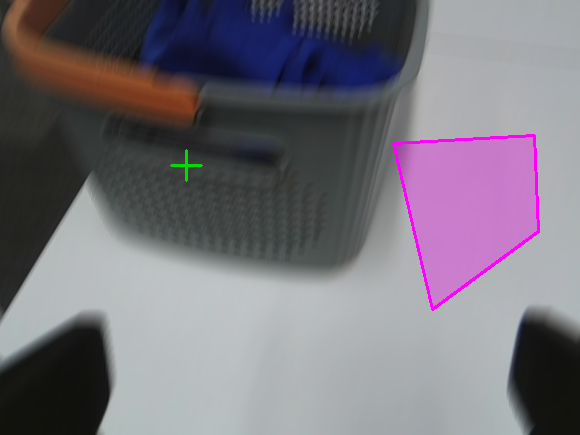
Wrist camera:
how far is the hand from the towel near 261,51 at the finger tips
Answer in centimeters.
40.8 cm.
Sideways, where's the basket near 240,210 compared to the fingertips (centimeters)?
Left 4.8 cm.
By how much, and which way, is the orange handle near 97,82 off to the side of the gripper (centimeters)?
Left 11.8 cm.
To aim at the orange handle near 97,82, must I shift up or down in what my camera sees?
Up.
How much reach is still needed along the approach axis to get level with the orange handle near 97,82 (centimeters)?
20.1 cm.
